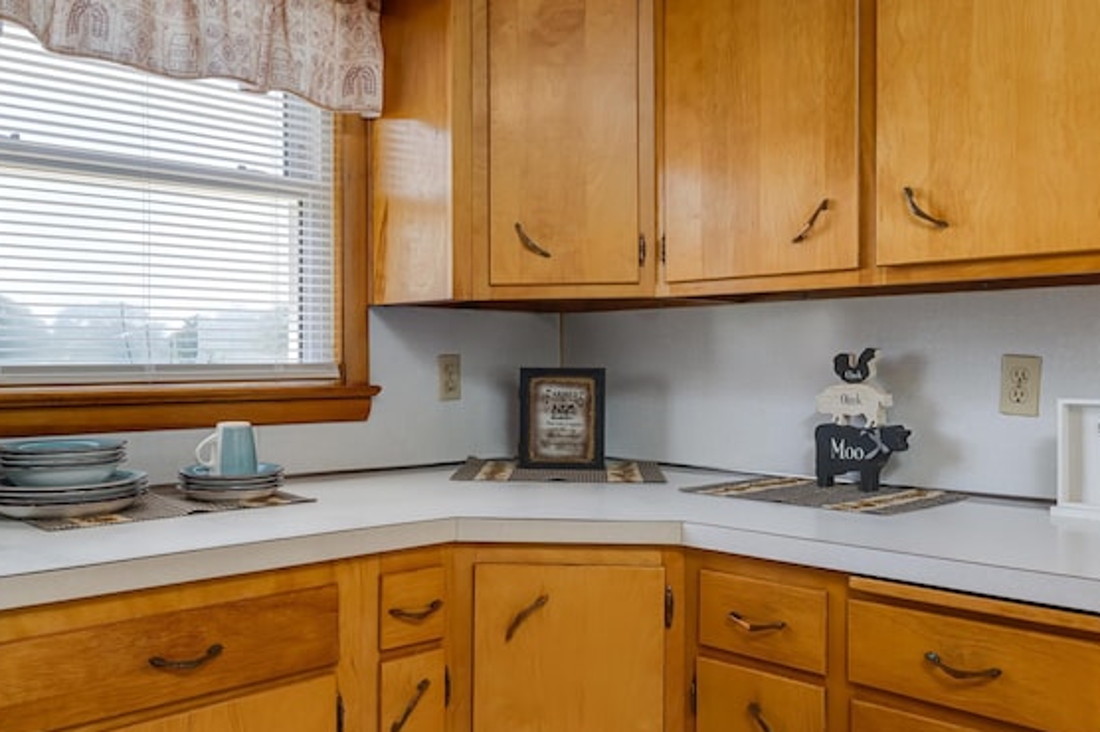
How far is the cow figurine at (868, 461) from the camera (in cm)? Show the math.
Opposite edges: (815, 449), (908, 449)
Real span ~ 18.9 cm
Span in pixels = 908 - 815 = 93 px
Focal length ~ 970 px
Distance = focal length * real span / span in pixels = 970 * 18.9 / 93 = 197.1 cm
